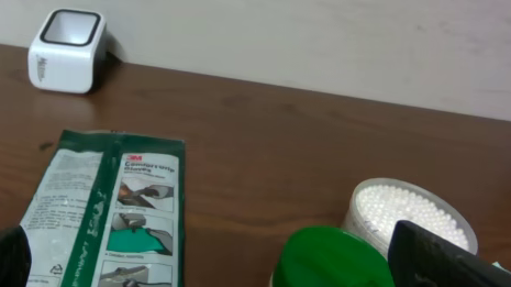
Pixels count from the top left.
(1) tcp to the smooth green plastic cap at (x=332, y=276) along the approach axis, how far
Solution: 7.1 cm
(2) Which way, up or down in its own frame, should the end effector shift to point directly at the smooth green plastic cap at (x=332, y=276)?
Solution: down
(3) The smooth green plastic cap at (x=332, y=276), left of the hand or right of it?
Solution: right
